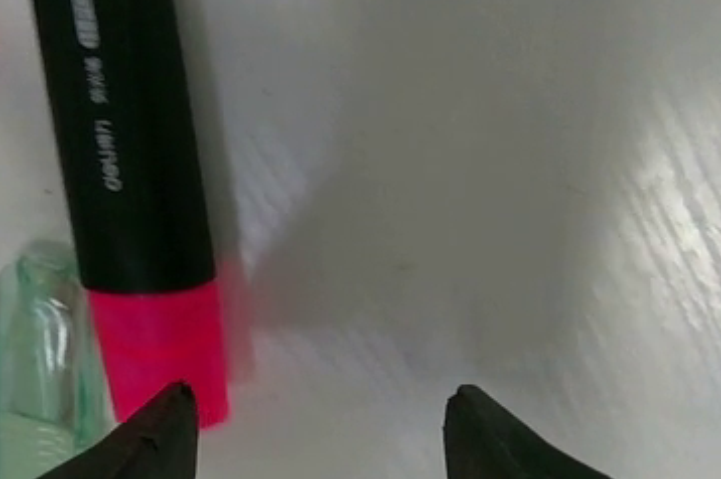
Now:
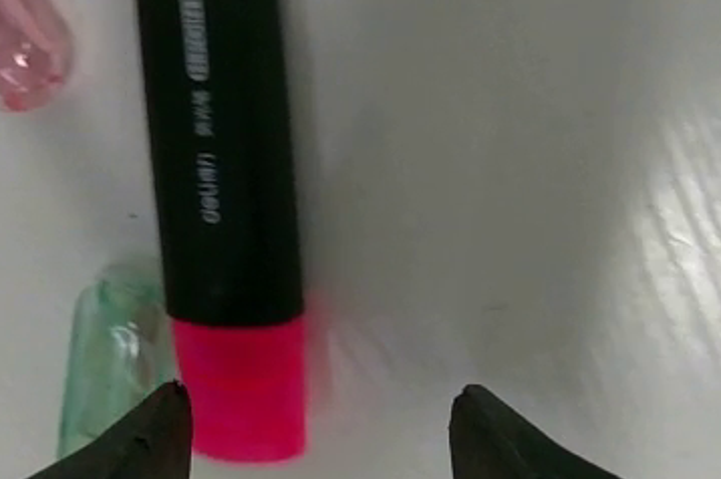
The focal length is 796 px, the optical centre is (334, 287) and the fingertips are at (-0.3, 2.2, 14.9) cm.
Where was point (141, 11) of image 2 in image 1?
out of view
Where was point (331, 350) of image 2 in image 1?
[249, 318]
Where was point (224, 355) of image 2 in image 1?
[139, 321]
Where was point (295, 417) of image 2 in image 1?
[215, 384]
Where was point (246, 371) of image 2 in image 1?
[161, 337]
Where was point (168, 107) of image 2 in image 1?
[63, 76]
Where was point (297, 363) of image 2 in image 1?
[214, 329]
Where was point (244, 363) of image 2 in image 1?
[159, 329]
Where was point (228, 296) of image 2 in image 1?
[137, 263]
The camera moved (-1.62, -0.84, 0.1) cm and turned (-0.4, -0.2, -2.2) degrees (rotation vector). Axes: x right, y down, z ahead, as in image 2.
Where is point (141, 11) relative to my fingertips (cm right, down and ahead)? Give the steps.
Same point in image 1: out of view, so can't triangulate
Depth by eye ≈ 13.0 cm
Right of the camera = (x - centre x) · depth / focal length = (141 - 334) · 13.0 / 796 = -3.2 cm
Down from the camera = (y - centre y) · depth / focal length = (11 - 287) · 13.0 / 796 = -4.5 cm
From the fingertips = (right, down, depth) - fingertips = (-3.2, -4.5, 13.0) - (-0.3, 2.2, 14.9) = (-2.9, -6.7, -1.9) cm
Between the fingers? no
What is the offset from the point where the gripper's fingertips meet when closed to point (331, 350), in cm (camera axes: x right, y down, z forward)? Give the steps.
Same point in image 1: (249, 318)
Lens distortion: small
Without the rotation = (249, 318) rotated by (0.4, 0.2, 2.2) degrees = (251, 309)
Shift in x = 251 - 331 = -80 px
Pixels from centre = 251 - 334 = -83 px
Depth = (focal length · move right - pixels from centre · move ahead) / shift = (796 · (-1.62) - (-83) · 0.1) / (-80) = (-1289.52 - (-8.3)) / (-80) = -1281.22 / (-80) = 16.0 cm
Right of the camera = (x - centre x) · depth / focal length = (331 - 334) · 16.0 / 796 = -0.1 cm
Down from the camera = (y - centre y) · depth / focal length = (350 - 287) · 16.0 / 796 = 1.3 cm
From the fingertips = (right, down, depth) - fingertips = (-0.1, 1.3, 16.0) - (-0.3, 2.2, 14.9) = (0.2, -0.9, 1.1) cm
Between the fingers? maybe
